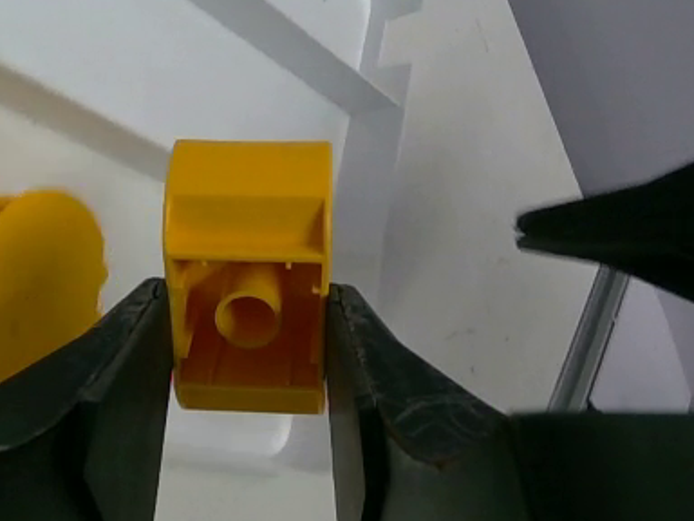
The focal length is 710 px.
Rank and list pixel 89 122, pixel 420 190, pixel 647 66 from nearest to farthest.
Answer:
pixel 89 122 < pixel 420 190 < pixel 647 66

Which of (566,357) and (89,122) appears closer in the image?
(89,122)

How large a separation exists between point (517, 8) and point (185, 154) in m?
0.522

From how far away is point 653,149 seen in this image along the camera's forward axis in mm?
635

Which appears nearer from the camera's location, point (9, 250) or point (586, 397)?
point (9, 250)

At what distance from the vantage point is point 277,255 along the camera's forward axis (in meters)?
0.132

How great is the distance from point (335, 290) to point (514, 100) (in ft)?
1.409

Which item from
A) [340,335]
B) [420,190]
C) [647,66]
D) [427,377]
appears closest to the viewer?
[427,377]

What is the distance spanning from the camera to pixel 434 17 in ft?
1.473

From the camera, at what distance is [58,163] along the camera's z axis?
0.246 metres

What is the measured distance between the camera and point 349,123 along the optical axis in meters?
0.376

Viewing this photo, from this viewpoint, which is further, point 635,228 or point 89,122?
point 89,122

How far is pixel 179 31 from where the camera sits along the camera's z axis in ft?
0.951

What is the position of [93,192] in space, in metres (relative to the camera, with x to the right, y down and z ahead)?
(-0.095, -0.025, 0.257)

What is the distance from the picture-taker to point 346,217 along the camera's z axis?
0.357 m

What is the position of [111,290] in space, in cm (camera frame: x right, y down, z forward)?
(-9.0, 1.1, 26.4)

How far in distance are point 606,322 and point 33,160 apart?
0.539 meters

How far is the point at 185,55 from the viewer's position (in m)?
0.291

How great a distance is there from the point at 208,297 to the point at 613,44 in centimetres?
53.5

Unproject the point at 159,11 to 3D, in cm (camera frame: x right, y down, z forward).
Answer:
(-7.7, -10.2, 28.1)

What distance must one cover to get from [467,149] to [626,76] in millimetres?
209

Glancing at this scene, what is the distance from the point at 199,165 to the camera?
0.135 metres
